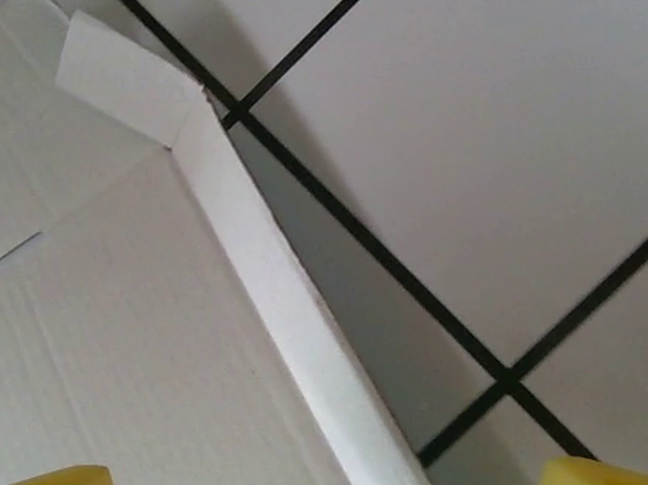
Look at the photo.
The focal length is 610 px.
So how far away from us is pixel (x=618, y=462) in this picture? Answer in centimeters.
12.9 cm.

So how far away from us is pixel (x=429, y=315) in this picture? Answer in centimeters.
14.5 cm.

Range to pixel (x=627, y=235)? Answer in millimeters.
139 mm.

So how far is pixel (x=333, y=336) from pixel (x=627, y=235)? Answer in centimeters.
7.2 cm.

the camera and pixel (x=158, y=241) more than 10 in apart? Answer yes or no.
No.

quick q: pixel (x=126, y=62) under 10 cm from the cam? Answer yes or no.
No.

